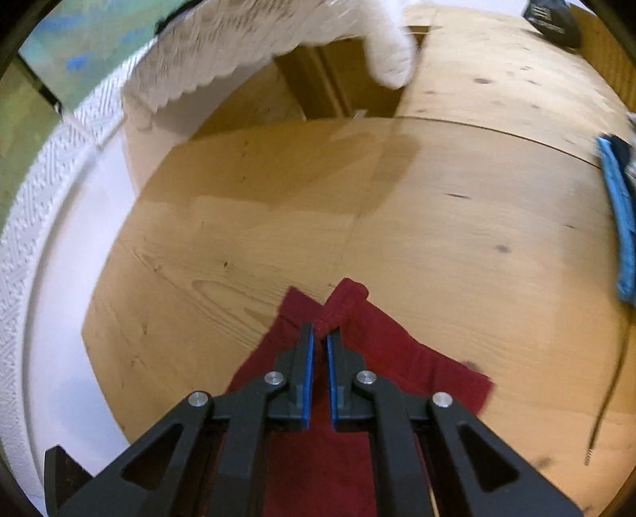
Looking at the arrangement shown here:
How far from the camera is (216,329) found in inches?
9.92

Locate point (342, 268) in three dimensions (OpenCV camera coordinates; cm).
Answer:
(2.3, 1.0, 22.8)

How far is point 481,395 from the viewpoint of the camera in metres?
0.132

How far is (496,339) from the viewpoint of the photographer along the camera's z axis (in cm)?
15.0

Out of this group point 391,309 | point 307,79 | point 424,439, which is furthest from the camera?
point 307,79

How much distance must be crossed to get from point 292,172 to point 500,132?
0.935 feet

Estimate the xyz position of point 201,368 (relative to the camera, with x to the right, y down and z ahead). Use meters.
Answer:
(-0.132, 0.123, 0.238)

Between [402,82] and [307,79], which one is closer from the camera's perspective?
[402,82]

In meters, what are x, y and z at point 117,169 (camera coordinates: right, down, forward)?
(-0.543, -0.246, 0.475)

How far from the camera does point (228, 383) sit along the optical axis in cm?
21.9

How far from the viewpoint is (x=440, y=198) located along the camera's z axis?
220 millimetres

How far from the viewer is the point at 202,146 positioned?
490 millimetres

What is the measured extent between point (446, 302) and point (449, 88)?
0.345 m

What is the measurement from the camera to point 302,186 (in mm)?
295

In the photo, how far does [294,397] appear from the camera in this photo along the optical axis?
0.071m

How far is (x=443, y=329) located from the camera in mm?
172

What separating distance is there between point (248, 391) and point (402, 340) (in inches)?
5.52

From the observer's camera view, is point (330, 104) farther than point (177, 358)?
Yes

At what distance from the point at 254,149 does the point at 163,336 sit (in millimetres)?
326

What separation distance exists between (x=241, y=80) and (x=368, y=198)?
829 mm

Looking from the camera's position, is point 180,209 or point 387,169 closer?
point 387,169

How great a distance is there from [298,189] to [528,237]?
0.856ft

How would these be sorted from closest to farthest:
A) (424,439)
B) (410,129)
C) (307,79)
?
(424,439)
(410,129)
(307,79)
